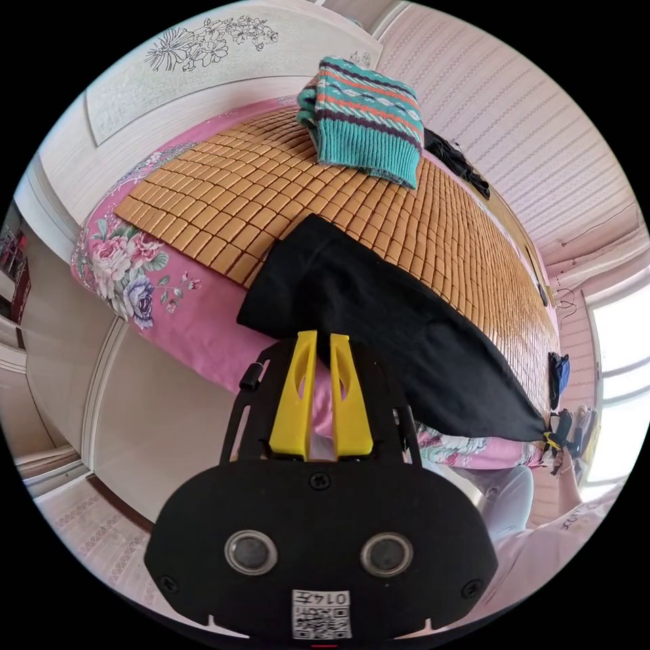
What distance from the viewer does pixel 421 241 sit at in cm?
29.3

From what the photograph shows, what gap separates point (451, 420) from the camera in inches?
8.41

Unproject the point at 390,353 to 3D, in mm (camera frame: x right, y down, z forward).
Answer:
(74, 26, 214)

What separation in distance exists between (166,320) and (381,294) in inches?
9.99

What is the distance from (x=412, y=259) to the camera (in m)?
0.271

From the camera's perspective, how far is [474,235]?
401mm

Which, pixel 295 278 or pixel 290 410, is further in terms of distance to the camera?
pixel 295 278

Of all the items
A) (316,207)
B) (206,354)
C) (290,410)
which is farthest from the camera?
(316,207)

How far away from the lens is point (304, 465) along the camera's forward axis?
49mm

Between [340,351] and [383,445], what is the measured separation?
0.056 m

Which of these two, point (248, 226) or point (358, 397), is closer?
point (358, 397)

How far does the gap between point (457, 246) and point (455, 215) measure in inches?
5.73

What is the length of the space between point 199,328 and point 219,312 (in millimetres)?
29

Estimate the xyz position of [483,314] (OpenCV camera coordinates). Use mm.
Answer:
(315, -33, 305)

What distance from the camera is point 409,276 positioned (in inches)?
9.26

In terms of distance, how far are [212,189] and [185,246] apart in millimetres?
108

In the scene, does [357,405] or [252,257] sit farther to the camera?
[252,257]

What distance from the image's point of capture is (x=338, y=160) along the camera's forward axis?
0.265 metres

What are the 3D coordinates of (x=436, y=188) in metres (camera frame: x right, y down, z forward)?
(0.319, -0.415, 0.406)

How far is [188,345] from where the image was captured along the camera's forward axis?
0.175 m

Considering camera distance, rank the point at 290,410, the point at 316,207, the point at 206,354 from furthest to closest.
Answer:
1. the point at 316,207
2. the point at 206,354
3. the point at 290,410

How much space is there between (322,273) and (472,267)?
36.4 cm

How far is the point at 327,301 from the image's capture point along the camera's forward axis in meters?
0.197
